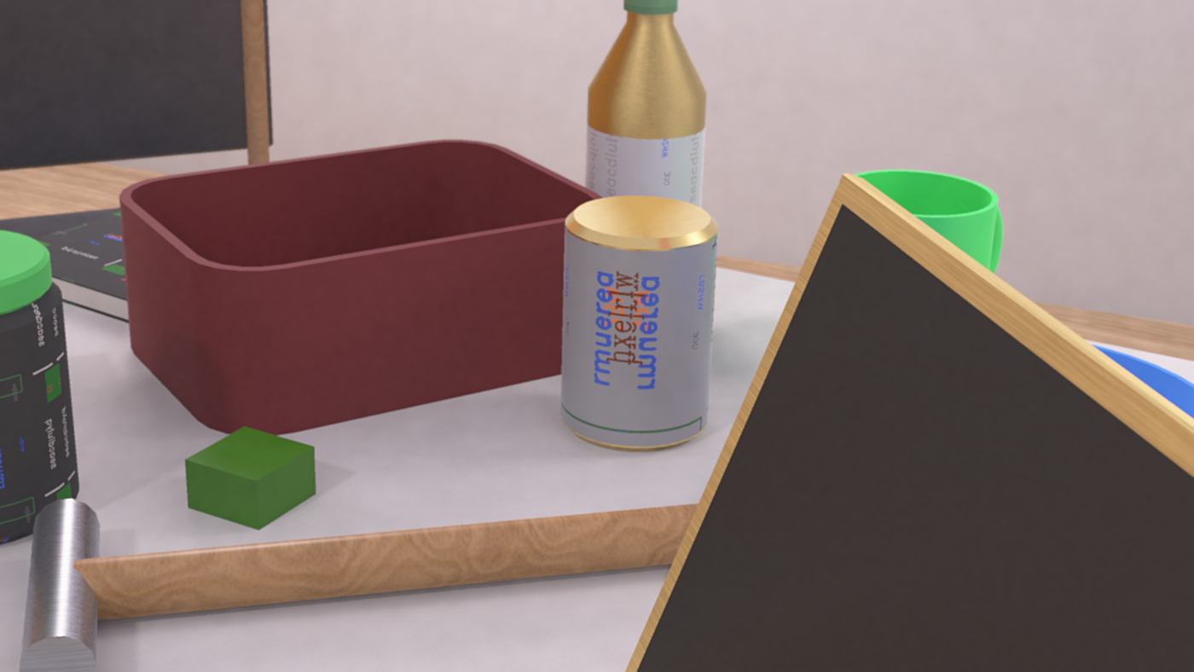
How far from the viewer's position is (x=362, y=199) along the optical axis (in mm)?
1026

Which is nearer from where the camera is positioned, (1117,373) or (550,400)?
(1117,373)

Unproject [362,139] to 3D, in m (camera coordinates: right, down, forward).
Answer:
(-0.501, -0.421, 3.748)

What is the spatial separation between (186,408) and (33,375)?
0.514 feet

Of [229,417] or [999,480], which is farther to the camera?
[229,417]

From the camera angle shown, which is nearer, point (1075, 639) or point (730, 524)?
point (1075, 639)

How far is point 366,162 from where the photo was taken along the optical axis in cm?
102.0

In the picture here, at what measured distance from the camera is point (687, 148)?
96.5 centimetres

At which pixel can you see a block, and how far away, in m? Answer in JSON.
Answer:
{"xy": [251, 477], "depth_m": 0.762}

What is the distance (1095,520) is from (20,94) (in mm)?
1926

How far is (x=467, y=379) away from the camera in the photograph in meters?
0.908

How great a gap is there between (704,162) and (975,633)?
120.64 inches

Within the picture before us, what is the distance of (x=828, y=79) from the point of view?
3340mm

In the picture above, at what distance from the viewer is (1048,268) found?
3313 mm

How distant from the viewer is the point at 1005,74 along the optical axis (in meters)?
3.218

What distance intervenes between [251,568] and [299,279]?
0.184 m

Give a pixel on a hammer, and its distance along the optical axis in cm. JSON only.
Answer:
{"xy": [306, 568], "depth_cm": 70.0}

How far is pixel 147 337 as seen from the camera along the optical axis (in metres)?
0.921

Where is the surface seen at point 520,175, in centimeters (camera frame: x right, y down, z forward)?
(-4.4, -9.3, 101.3)
